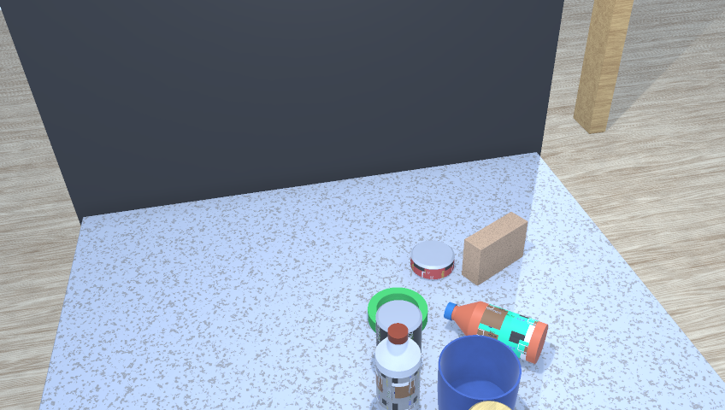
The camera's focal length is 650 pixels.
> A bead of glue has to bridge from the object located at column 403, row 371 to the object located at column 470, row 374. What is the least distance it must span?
About 2.6 centimetres
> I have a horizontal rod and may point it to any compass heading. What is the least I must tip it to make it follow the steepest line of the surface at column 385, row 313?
About 0 degrees
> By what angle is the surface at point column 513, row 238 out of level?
About 90 degrees
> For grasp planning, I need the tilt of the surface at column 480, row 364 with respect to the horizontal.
About 88 degrees
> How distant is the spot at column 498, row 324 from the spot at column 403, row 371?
About 21.4 centimetres
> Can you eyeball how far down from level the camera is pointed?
About 36 degrees
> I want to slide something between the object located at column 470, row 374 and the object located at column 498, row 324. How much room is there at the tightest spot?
About 4.8 centimetres
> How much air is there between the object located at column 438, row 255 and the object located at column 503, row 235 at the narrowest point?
About 1.8 centimetres
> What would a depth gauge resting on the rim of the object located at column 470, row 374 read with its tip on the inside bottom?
About 9.4 centimetres
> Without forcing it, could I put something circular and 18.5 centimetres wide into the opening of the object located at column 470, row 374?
No
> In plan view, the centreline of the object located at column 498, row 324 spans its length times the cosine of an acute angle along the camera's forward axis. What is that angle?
About 59 degrees
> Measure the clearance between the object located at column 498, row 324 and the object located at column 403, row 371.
About 12.6 centimetres
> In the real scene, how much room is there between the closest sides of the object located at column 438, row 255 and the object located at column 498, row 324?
About 9.9 centimetres
